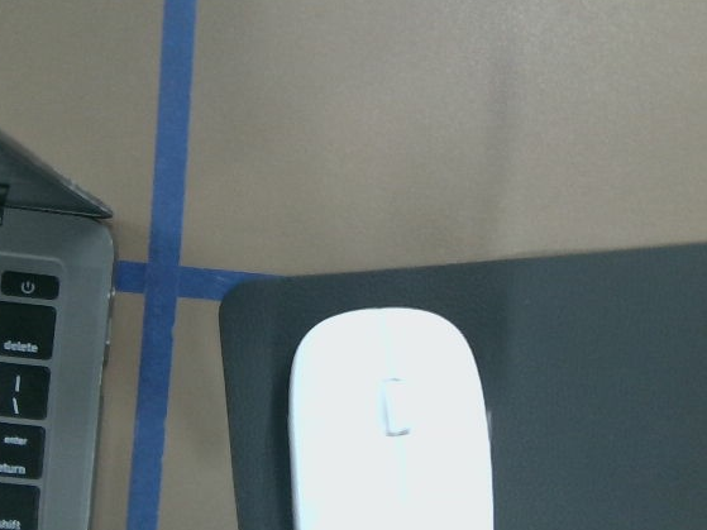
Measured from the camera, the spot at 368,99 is 18.4 cm away.
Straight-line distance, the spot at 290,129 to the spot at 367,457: 10.2 cm.
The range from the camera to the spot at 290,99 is 18.4 cm.
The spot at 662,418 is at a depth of 19.2 cm.
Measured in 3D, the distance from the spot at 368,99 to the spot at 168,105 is 6.2 cm.
